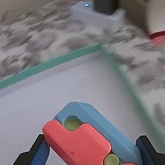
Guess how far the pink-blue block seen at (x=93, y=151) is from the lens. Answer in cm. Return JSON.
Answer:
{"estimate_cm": 9.7}
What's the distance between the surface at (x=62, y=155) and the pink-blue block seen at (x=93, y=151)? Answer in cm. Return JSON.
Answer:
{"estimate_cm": 2.1}
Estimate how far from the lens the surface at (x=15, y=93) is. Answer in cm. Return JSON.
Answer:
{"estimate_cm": 25.4}
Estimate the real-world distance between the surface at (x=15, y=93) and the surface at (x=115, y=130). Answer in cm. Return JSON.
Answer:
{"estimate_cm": 20.1}
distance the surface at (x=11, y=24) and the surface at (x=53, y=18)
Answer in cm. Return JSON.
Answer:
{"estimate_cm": 12.6}
